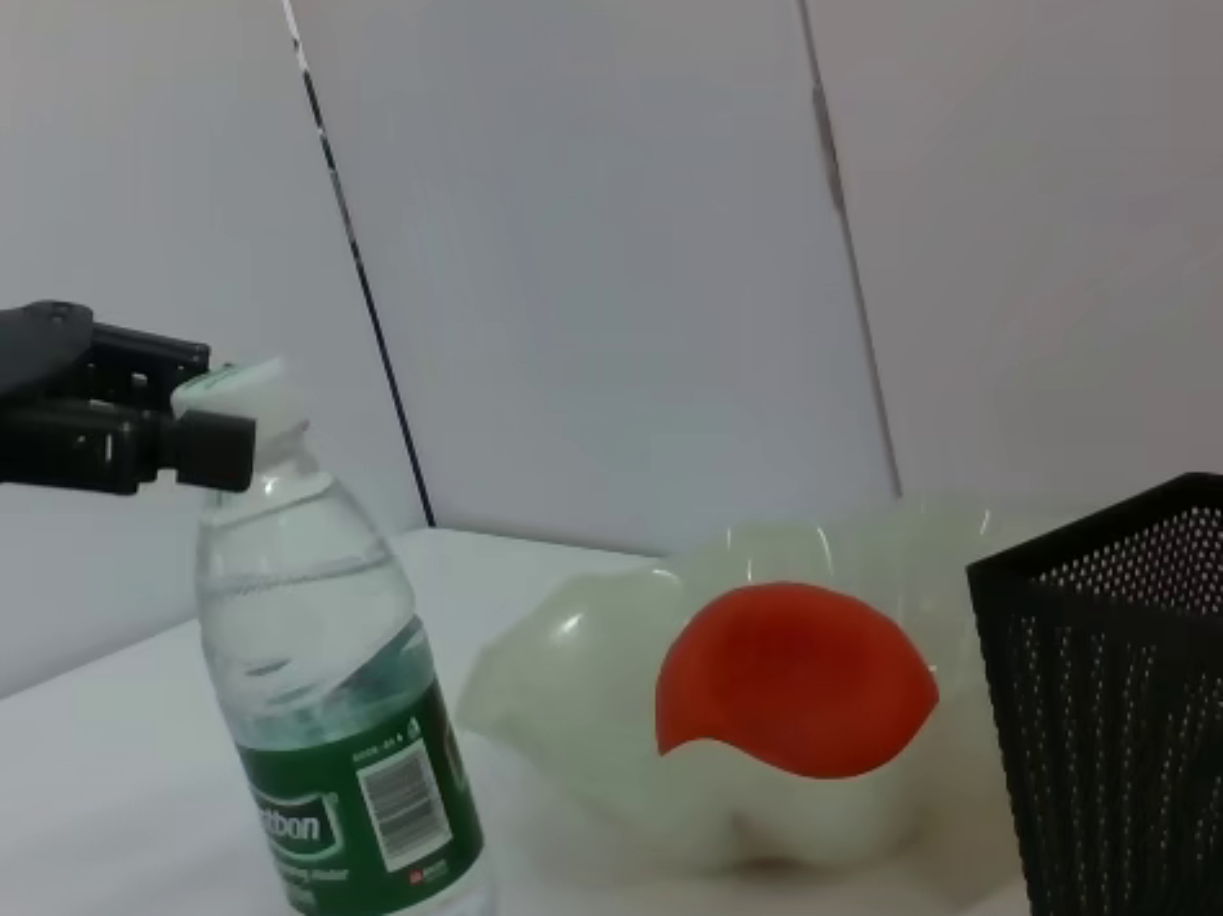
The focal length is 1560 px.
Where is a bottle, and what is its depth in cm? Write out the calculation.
Pixel: (313, 641)
Opposite edges: (225, 717), (428, 656)
Size in pixels = sqrt((428 - 225)^2 + (717 - 656)^2) = 212 px
Actual size: about 5.9 cm
Depth = focal length * actual size / size in pixels = 1560 * 5.9 / 212 = 43.4 cm
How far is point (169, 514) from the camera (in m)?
0.916
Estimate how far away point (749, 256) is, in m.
0.660
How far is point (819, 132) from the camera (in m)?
0.603
